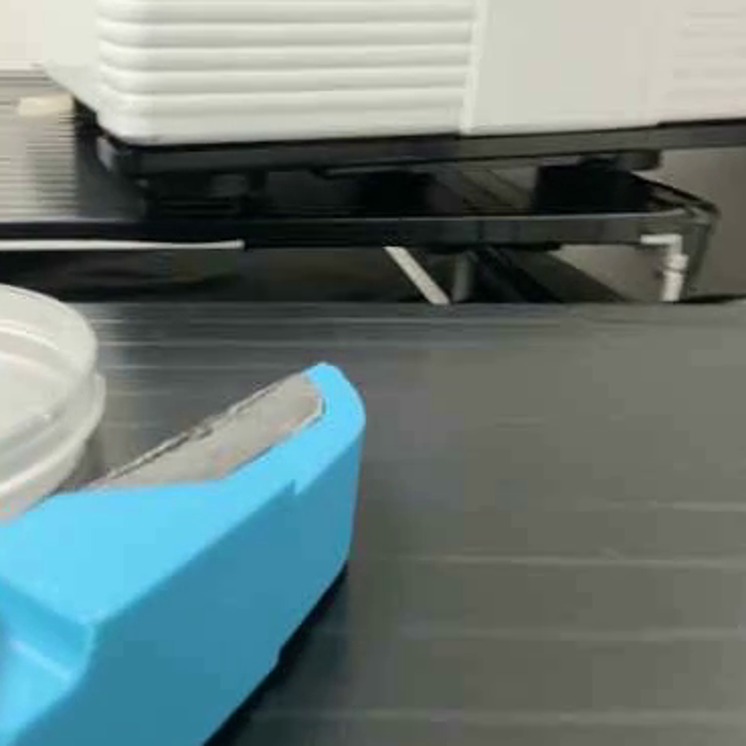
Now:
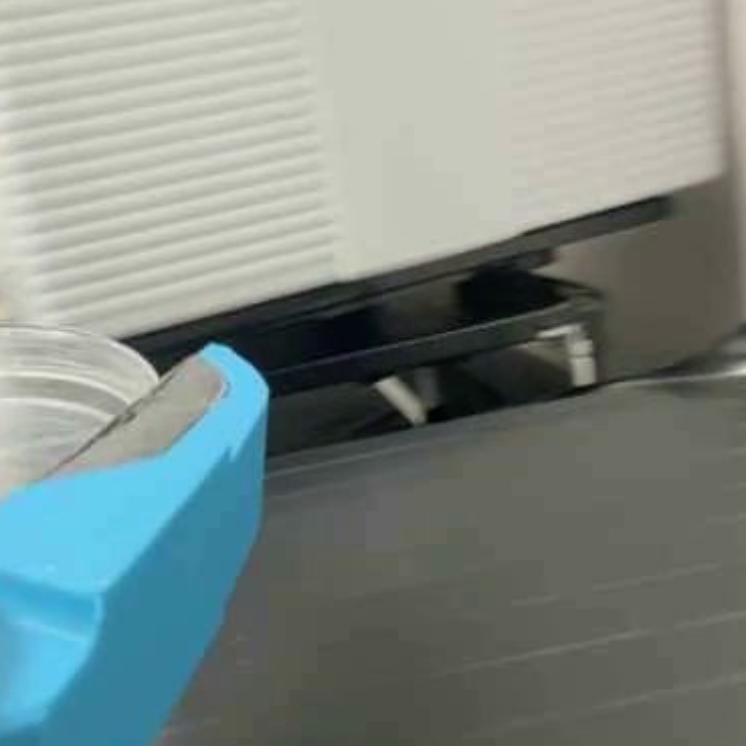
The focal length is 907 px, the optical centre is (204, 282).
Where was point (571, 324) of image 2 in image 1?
[676, 234]
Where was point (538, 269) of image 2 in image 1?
[642, 171]
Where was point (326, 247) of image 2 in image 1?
[451, 92]
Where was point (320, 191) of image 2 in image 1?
[463, 25]
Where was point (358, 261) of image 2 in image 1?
[482, 116]
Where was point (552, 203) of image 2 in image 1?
[704, 96]
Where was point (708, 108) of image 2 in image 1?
out of view
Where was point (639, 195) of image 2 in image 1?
out of view
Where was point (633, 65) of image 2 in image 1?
out of view
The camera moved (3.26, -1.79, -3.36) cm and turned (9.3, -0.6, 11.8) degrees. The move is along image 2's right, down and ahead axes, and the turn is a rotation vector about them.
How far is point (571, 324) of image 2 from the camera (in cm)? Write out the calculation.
Match in image 1: (676, 234)
Lens distortion: small
Without the rotation = (676, 234) rotated by (-9.3, 0.6, -11.8) degrees = (681, 284)
Shift in x = 681 − 571 = 110 px
Pixels from centre = 681 − 204 = 477 px
Depth = (focal length × move right − pixels from centre × move ahead) / shift = (907 × 3.26 − 477 × (-3.36)) / 110 = (2956.82 − (-1602.72)) / 110 = 4559.54 / 110 = 41.5 cm
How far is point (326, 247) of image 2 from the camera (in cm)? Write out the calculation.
Match in image 1: (451, 92)
Lens distortion: small
Without the rotation = (451, 92) rotated by (-9.3, 0.6, -11.8) degrees = (427, 195)
Shift in x = 427 − 326 = 101 px
Pixels from centre = 427 − 204 = 223 px
Depth = (focal length × move right − pixels from centre × move ahead) / shift = (907 × 3.26 − 223 × (-3.36)) / 101 = (2956.82 − (-749.28)) / 101 = 3706.1 / 101 = 36.7 cm
